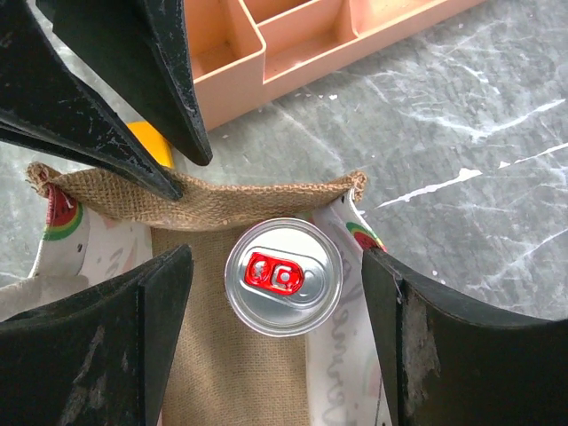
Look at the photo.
Input: depth from camera for pixel x=284, y=207
Answer in inches.
Output: 5.9 inches
Input: Looking at this photo, what's the depth of pixel x=532, y=122? Answer in inches.
Output: 12.5 inches
Input: Roughly how far is pixel x=532, y=122 from pixel x=154, y=293 in the actual scene? Answer in inches.
Output: 13.9 inches
